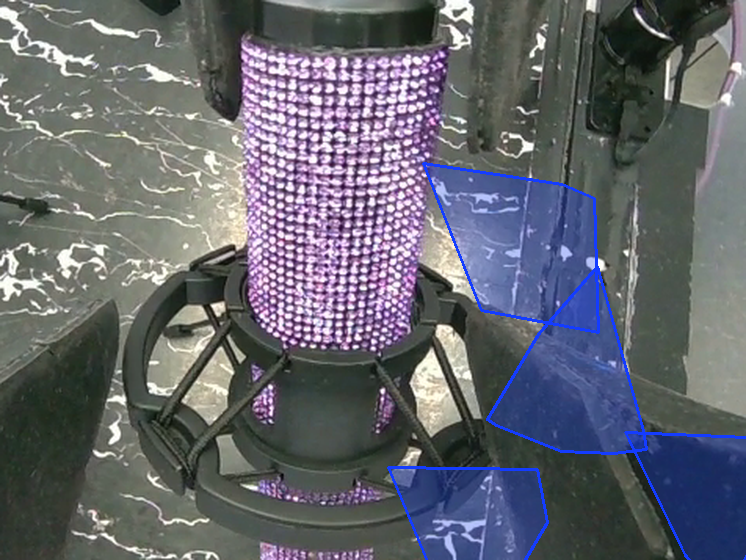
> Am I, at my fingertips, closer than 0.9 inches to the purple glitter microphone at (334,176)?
Nope
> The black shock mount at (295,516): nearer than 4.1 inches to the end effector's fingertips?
Yep
